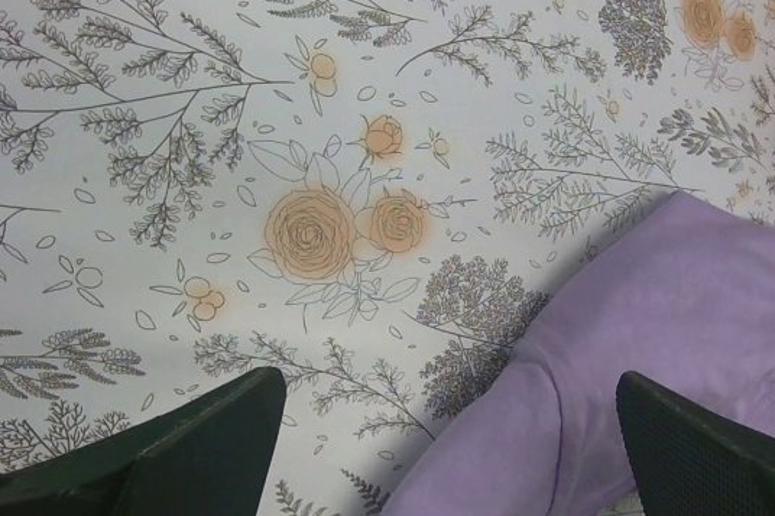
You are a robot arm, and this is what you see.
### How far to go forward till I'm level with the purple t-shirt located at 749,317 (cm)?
12.9

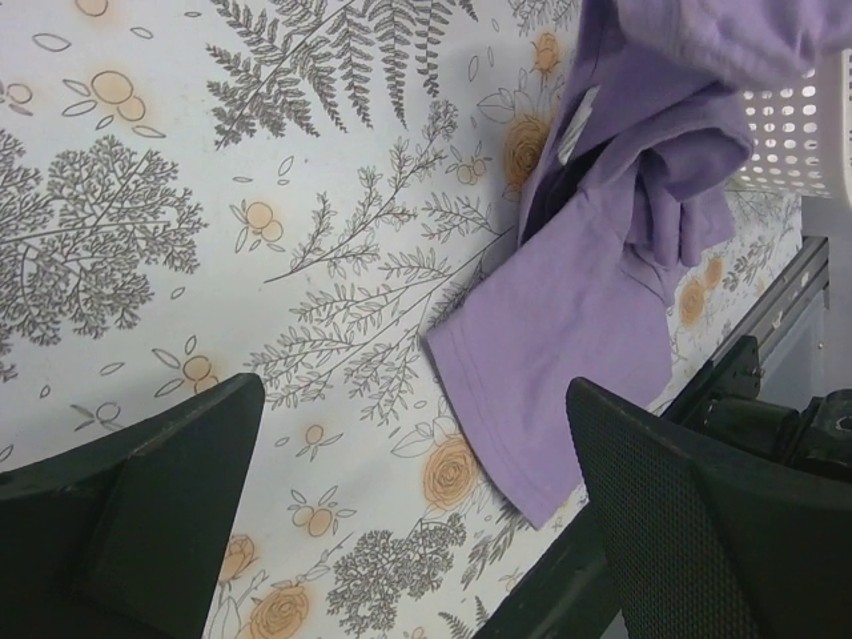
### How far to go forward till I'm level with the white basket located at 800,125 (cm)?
23.4

